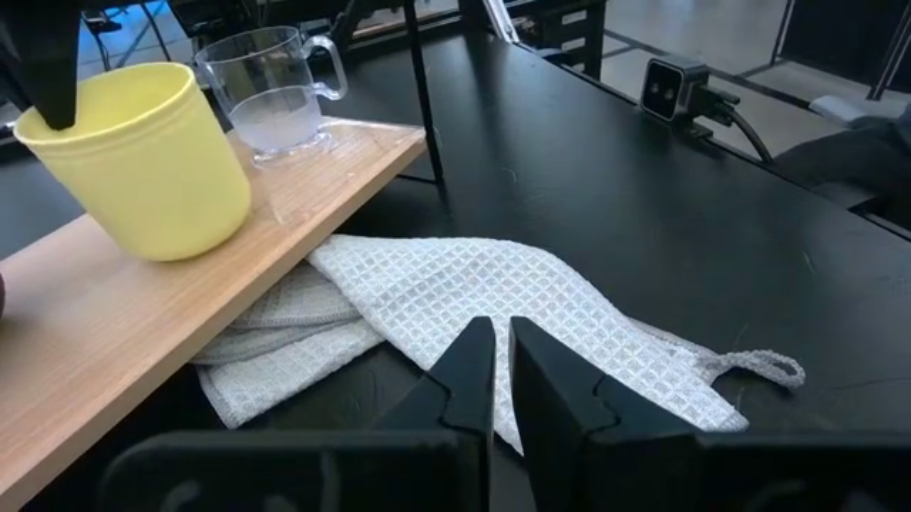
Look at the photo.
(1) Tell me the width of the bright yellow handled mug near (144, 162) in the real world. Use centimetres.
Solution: 8.0
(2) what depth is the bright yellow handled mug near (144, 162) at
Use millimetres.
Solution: 237
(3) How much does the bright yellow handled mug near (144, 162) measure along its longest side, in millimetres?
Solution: 112
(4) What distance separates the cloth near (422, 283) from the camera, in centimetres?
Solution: 26.5
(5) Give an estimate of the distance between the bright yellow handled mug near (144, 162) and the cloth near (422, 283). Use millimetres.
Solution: 158
